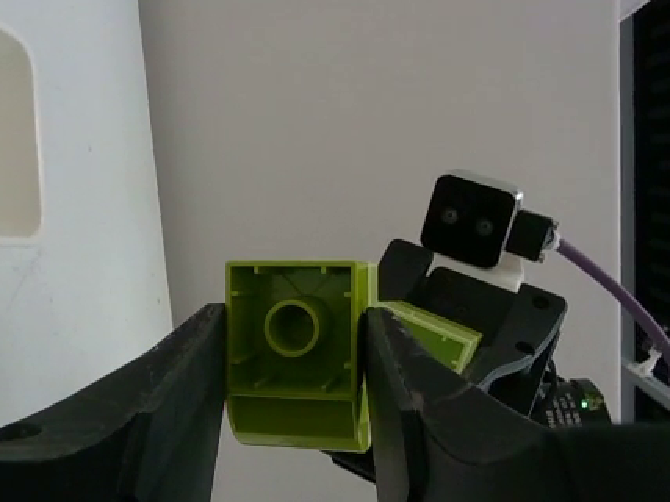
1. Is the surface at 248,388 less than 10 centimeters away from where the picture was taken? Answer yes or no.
No
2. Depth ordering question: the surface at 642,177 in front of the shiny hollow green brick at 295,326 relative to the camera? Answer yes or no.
No
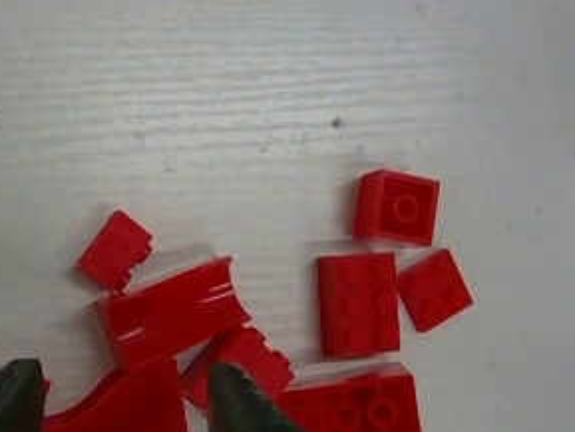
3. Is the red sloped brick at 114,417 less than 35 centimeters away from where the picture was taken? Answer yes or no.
Yes
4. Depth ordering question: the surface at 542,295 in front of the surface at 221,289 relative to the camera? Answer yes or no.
No
